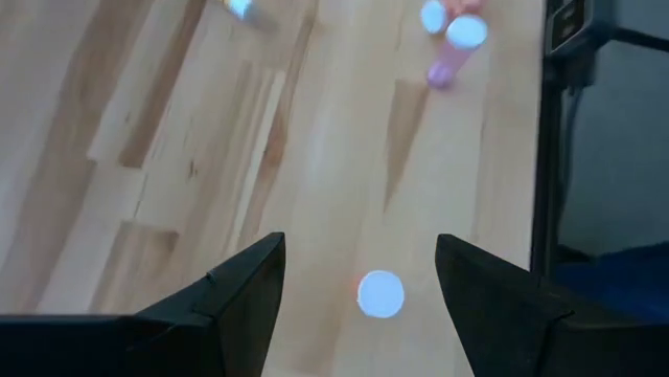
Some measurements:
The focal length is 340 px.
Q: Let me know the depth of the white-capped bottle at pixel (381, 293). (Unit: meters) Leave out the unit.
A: 0.19
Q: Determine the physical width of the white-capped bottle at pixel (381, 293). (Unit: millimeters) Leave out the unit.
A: 27
